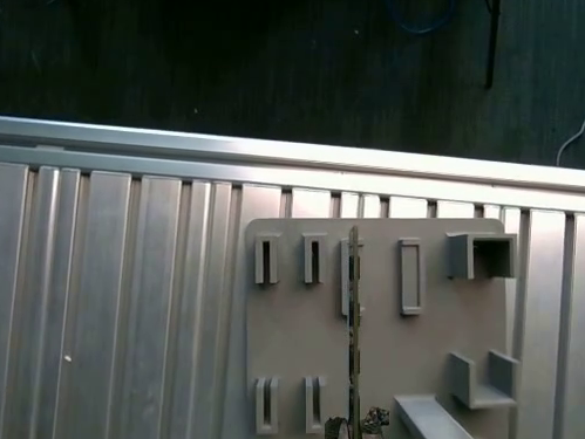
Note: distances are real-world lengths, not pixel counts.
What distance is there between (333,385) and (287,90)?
0.991 meters

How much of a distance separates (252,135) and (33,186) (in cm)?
86.2

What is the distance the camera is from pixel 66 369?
364 millimetres

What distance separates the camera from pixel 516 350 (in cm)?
36.6

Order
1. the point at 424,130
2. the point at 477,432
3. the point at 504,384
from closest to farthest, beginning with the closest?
the point at 504,384 < the point at 477,432 < the point at 424,130

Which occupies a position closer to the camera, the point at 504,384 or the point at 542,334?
the point at 504,384

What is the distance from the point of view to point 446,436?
279 mm

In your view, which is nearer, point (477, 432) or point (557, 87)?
point (477, 432)

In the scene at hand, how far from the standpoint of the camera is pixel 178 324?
0.366m

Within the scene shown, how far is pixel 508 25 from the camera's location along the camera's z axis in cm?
125.9

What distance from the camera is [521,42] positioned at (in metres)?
1.255

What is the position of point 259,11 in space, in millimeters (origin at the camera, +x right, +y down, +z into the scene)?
(-85, -547, 1251)

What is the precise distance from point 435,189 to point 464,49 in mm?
1033

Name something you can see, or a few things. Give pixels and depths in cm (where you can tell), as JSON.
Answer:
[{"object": "grey fixture", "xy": [430, 337], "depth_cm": 36.0}, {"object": "ribbed metal table", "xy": [90, 342], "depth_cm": 36.5}, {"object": "ram", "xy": [353, 306]}]

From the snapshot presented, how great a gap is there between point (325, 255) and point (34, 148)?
24.7 centimetres

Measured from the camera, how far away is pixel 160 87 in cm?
122.9

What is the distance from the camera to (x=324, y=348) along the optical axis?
1.177ft

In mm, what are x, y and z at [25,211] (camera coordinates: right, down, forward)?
(-208, -6, 374)
